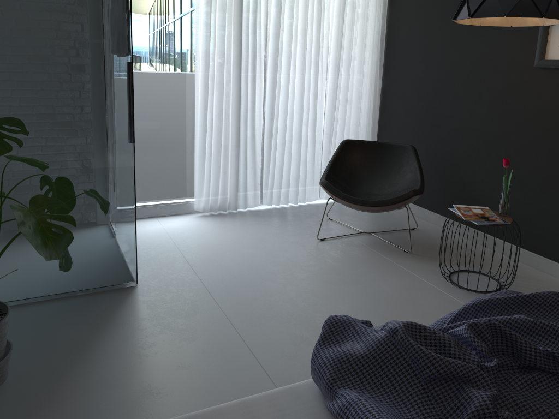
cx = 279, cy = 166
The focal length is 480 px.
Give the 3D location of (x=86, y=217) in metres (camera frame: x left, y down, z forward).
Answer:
(1.04, 0.27, 2.60)

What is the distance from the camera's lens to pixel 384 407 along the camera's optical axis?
107cm

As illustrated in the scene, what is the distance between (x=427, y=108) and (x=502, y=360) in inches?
122

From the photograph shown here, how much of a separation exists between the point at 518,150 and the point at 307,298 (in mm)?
1829

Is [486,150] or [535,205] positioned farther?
[486,150]

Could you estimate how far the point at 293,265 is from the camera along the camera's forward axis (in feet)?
10.4

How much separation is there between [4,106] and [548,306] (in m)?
2.41

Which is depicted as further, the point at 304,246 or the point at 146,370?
the point at 304,246

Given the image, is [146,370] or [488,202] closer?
[146,370]

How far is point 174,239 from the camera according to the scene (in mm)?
3524

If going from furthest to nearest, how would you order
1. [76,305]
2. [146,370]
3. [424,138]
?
[424,138] > [76,305] > [146,370]

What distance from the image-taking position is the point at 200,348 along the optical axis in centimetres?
221

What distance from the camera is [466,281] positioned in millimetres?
3027

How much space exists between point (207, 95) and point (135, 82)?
22.4 inches

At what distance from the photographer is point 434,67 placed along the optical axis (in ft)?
13.2

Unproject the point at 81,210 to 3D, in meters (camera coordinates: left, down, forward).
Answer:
(1.06, 0.23, 2.58)

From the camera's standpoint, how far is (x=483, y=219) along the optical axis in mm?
2827

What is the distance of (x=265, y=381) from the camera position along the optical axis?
2008 millimetres

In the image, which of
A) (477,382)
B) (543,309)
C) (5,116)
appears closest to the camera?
(477,382)

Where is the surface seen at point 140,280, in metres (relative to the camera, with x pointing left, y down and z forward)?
(0.83, 0.68, 2.87)

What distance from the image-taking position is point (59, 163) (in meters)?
2.48

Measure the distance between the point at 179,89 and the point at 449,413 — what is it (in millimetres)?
3317

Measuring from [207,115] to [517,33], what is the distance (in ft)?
7.69
